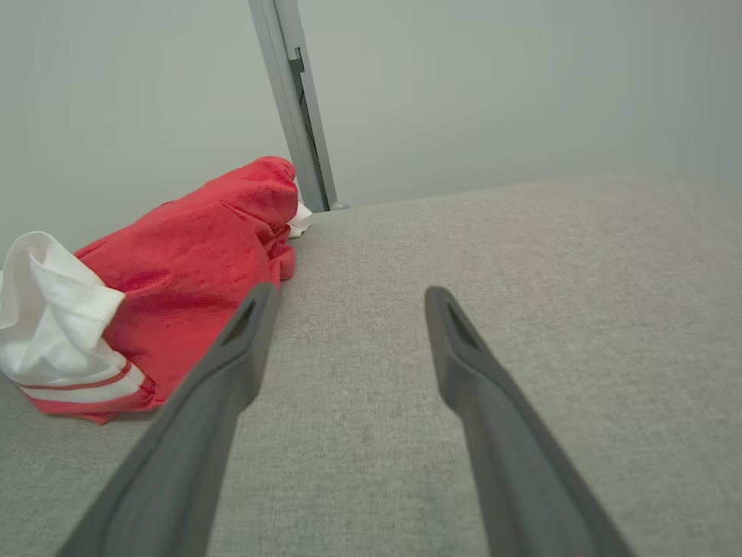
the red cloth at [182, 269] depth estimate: 20.7 cm
